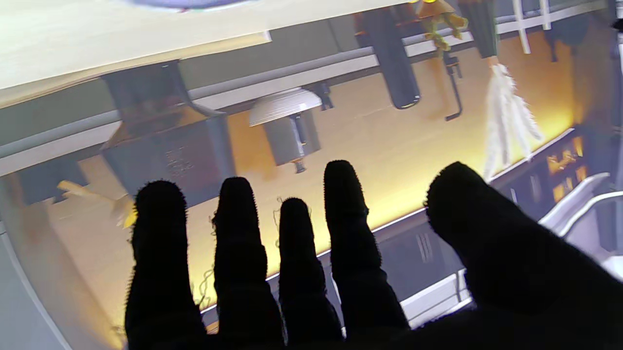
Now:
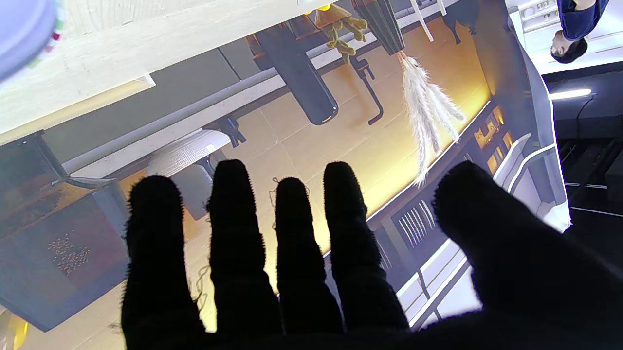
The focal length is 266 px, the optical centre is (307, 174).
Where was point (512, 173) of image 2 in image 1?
[576, 208]
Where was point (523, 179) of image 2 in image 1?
[588, 218]
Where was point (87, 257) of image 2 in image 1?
[190, 171]
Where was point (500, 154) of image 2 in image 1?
[569, 186]
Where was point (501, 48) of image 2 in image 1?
[600, 76]
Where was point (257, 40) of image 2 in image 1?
[363, 18]
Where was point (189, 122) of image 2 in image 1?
[291, 80]
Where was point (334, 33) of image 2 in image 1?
[433, 26]
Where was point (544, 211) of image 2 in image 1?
[601, 257]
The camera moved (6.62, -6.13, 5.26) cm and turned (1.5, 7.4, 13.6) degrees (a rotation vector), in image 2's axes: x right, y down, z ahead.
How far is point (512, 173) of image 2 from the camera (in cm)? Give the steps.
In image 1: (576, 208)
Lens distortion: small
Corrected for the turn = (576, 208) rotated by (-1.5, -7.4, -13.6) degrees = (516, 157)
Parallax in y = 157 - 173 = -16 px
Pixels from centre = 157 - 174 = -17 px
Depth = (focal length · move down - pixels from centre · move ahead) / parallax = (266 · (-6.13) - (-17) · 5.26) / (-16) = (-1630.58 - (-89.42)) / (-16) = -1541.16 / (-16) = 96.3 cm
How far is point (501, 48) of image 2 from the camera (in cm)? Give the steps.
In image 1: (600, 76)
Lens distortion: too large to triangulate
Estimated depth ≈ 92.7 cm
